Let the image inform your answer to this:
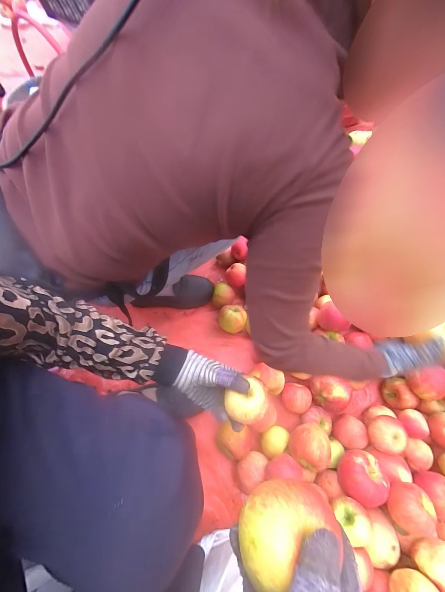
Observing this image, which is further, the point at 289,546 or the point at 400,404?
the point at 400,404

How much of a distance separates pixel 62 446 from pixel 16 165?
0.376 meters

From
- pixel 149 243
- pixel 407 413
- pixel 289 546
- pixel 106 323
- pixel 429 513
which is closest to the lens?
pixel 289 546

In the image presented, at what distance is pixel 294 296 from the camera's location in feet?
1.039

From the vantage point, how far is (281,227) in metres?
0.265

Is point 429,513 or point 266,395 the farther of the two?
point 429,513

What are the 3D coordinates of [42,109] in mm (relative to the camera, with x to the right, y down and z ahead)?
(-219, -228, 313)

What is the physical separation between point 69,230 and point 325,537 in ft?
1.376

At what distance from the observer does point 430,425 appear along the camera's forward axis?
21.40 inches

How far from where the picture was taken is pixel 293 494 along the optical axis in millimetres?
192

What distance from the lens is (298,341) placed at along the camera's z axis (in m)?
0.350

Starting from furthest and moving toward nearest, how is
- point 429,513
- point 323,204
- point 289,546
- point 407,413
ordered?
point 407,413
point 429,513
point 323,204
point 289,546

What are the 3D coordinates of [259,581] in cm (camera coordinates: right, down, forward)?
(2.5, 18.8, 16.8)

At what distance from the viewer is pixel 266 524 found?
0.585 feet

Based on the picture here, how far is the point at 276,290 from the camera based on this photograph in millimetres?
316

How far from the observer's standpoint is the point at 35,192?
0.367m

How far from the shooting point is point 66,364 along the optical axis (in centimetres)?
35.8

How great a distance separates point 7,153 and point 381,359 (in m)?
0.652

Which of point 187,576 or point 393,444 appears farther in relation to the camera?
point 393,444

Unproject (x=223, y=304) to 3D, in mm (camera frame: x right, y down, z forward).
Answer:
(2, 23, 686)

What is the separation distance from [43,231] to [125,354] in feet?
0.723

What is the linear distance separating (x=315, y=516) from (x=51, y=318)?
0.337m
